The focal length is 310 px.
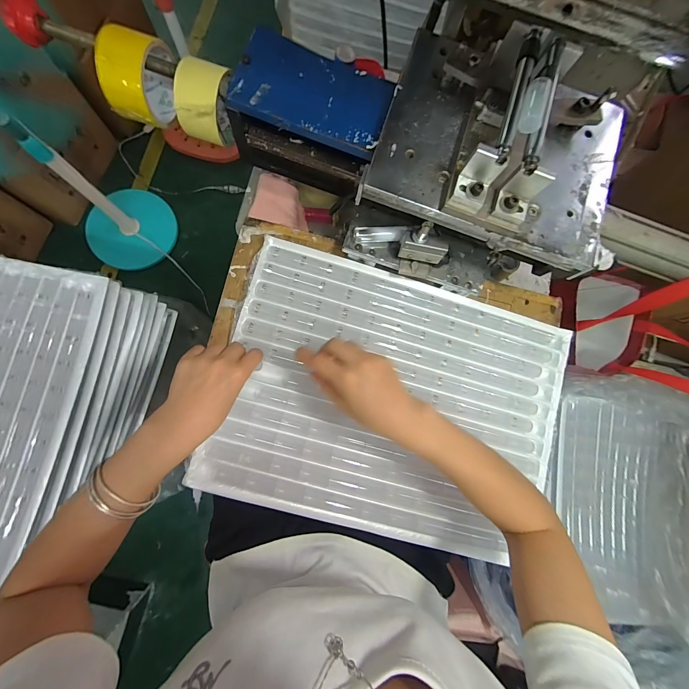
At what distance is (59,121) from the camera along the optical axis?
851 mm

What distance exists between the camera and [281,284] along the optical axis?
0.41m

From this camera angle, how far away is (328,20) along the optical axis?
2.538 feet

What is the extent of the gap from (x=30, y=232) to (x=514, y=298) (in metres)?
1.33

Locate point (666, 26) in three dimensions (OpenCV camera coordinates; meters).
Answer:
(0.194, -0.192, 0.185)

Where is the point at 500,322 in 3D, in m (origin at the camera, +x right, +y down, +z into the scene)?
(0.224, -0.031, 0.442)

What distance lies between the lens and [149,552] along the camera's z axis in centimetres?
92.1

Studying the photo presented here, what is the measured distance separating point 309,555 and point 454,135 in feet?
1.67

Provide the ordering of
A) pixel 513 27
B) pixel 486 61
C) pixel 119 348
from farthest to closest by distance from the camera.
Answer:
pixel 119 348
pixel 486 61
pixel 513 27

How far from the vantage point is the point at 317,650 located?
20.0cm

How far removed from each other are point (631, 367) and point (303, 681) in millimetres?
786

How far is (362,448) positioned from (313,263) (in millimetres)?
256

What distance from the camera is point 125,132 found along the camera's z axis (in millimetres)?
1088

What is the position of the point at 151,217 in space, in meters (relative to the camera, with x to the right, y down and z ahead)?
(-0.632, -0.417, 1.006)

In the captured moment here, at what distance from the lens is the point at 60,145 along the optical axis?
0.88m

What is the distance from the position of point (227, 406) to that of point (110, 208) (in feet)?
3.20

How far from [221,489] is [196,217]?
3.168 feet

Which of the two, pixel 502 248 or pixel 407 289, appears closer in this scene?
pixel 502 248

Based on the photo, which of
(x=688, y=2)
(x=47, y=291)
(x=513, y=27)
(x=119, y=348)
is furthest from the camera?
(x=119, y=348)

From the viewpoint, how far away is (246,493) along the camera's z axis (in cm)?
38.2

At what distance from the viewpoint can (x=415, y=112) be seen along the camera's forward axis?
32.0 cm

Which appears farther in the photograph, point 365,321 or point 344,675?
point 365,321
